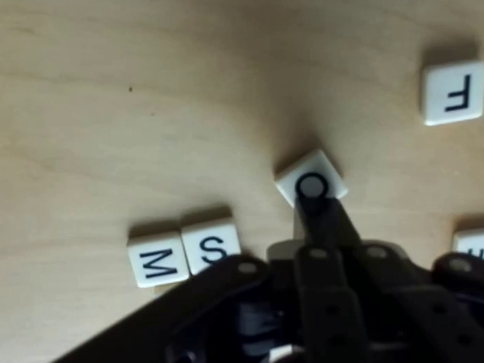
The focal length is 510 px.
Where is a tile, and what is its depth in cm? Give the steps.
Position in the image: (452, 100)
Endpoints: (451, 64), (459, 121)
Apparent size = √((459 − 451)² + (121 − 64)²) = 58 px
Real size ≈ 1.8 cm
Distance from the camera = focal length × real size ÷ apparent size = 510 × 1.8 ÷ 58 = 15.8 cm
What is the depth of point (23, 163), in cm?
15.9
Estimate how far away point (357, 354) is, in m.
0.085
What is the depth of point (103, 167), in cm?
16.2
